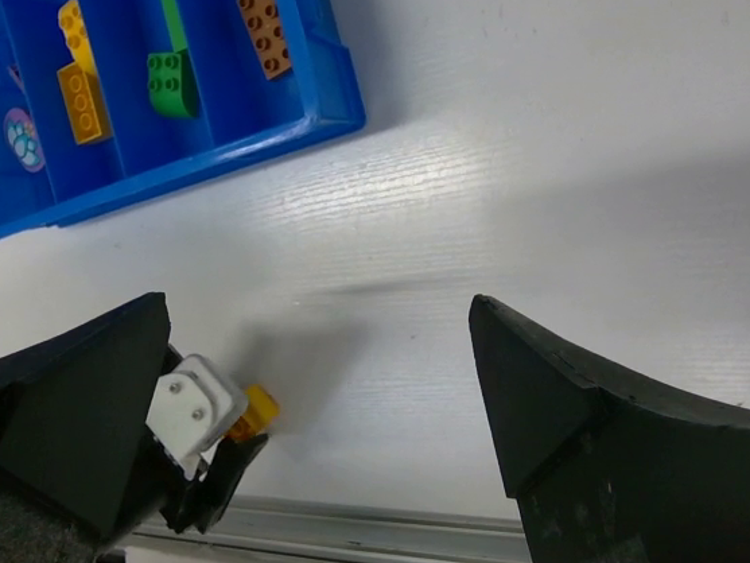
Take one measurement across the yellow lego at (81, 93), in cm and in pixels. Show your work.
Physical size: about 6.7 cm
Endpoints: (73, 62), (95, 141)
Size in the image = sqrt((95 - 73)^2 + (141 - 62)^2) = 82 px
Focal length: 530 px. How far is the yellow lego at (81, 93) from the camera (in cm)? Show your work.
Depth = focal length * physical size / size in the image = 530 * 6.7 / 82 = 43.3 cm
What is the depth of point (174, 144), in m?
0.423
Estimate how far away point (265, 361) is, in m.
0.431
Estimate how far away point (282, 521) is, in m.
0.455
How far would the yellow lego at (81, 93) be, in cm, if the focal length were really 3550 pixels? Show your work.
Depth = focal length * physical size / size in the image = 3550 * 6.7 / 82 = 290.1 cm
